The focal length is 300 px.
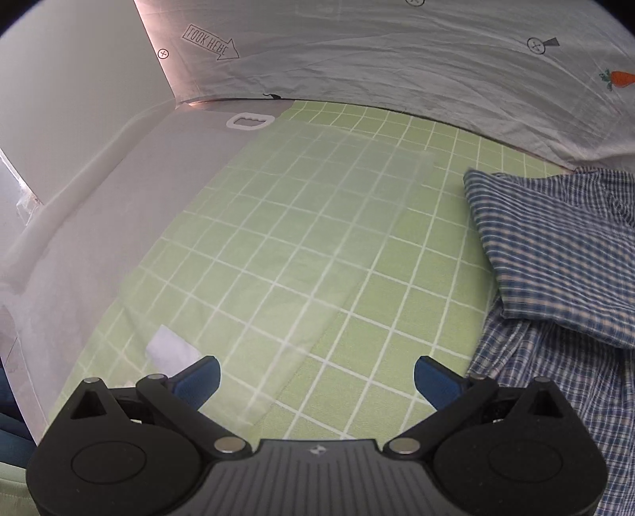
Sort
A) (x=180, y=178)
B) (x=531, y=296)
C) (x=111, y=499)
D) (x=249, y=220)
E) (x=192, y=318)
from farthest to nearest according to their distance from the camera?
1. (x=180, y=178)
2. (x=249, y=220)
3. (x=192, y=318)
4. (x=531, y=296)
5. (x=111, y=499)

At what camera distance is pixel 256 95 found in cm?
49.7

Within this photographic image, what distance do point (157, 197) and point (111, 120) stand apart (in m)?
0.28

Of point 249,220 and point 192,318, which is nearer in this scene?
point 192,318

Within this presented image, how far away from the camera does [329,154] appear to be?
364 mm

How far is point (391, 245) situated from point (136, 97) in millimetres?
607

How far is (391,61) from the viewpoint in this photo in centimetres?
36.2

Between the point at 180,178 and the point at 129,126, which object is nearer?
the point at 180,178

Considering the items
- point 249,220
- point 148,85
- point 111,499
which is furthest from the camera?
point 148,85

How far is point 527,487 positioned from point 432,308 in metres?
0.21

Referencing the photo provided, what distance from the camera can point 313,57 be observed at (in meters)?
0.41

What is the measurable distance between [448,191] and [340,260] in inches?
6.38

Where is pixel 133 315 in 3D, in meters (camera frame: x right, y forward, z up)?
(-0.203, 0.278, -0.027)

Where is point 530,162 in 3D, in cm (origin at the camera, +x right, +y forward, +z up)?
(31.7, 33.2, 19.3)

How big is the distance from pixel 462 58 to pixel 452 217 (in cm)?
27.4

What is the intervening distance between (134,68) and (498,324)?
756 mm

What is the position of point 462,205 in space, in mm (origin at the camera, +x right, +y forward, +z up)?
(162, 298, 96)

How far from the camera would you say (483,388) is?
0.271ft

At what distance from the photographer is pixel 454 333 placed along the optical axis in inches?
9.09

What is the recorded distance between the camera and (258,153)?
1.272 feet

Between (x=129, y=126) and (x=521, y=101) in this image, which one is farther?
(x=129, y=126)

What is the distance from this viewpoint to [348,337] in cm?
24.1

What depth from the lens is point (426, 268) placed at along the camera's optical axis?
26.4cm
